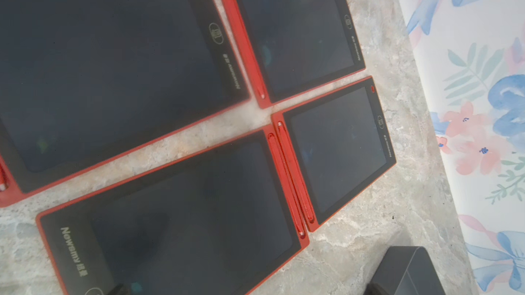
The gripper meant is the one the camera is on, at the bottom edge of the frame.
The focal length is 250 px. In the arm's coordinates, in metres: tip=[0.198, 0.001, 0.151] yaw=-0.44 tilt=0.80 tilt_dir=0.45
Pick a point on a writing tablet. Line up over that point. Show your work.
Writing tablet: pixel (187, 232)
Where the gripper would land: (161, 235)
Error right in the picture ≈ 0.023 m
Error up in the picture ≈ 0.001 m
Picture right, in the arm's axes = (cos(yaw), sin(yaw)) = (cos(-0.44), sin(-0.44)) = (0.905, -0.426)
Picture up, in the arm's axes = (-sin(yaw), cos(yaw)) = (0.426, 0.905)
Move = error right * picture right + error up * picture up = 0.023 * (0.905, -0.426) + 0.001 * (0.426, 0.905) = (0.021, -0.009) m
New position = tip + move = (0.198, 0.001) + (0.021, -0.009) = (0.219, -0.008) m
Length of the move = sqrt(0.021^2 + (-0.009)^2) = 0.023 m
Lined up before the move (within 0.02 m)? 0.023 >= 0.02, so no
